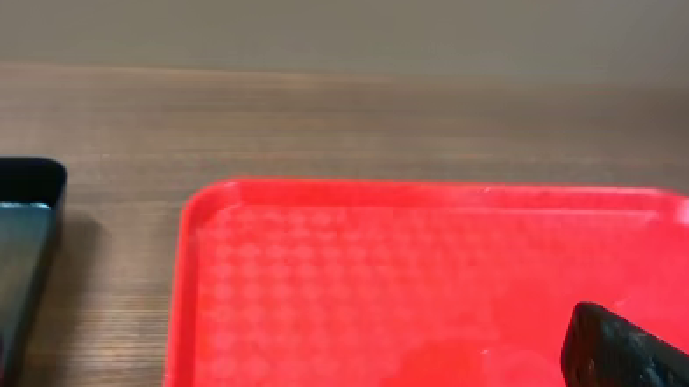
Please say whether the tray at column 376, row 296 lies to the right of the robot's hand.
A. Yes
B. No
A.
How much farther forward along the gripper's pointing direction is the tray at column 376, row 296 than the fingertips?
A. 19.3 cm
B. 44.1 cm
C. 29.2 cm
A.
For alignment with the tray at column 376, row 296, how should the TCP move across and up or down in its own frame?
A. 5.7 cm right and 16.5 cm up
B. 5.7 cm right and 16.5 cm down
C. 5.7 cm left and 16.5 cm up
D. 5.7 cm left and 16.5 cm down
B.
